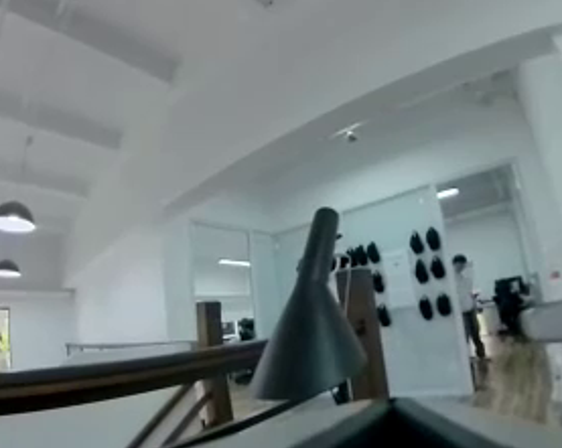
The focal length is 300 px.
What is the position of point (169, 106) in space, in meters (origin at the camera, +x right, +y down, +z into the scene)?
(-1.392, -1.413, 3.786)

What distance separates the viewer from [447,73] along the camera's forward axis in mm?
1516

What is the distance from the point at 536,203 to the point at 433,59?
7.961 ft

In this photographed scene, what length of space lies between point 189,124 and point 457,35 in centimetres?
266.5

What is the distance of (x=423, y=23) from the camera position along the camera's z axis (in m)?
1.581

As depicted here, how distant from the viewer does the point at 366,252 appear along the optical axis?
4.068 meters

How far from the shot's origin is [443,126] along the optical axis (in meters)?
3.526

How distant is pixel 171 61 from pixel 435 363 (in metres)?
4.937

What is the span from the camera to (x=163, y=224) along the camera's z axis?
385.4cm

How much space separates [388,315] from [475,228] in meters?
1.791

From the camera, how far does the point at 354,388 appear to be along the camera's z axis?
1.553m

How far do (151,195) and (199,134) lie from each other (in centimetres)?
103.5

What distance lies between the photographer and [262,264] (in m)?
5.022

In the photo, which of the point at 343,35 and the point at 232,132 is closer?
the point at 343,35

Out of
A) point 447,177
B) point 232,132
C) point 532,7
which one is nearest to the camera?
point 532,7

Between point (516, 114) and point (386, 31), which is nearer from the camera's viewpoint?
point (386, 31)

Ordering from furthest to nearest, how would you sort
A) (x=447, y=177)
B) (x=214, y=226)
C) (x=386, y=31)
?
(x=214, y=226), (x=447, y=177), (x=386, y=31)

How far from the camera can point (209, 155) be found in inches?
112.72

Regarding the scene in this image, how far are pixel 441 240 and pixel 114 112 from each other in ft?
15.513

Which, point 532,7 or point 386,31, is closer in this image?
point 532,7

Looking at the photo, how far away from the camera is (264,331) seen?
15.255 feet

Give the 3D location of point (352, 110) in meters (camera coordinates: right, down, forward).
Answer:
(0.432, -0.750, 1.928)

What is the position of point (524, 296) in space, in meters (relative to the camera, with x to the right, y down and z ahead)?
(3.221, 0.978, 3.196)
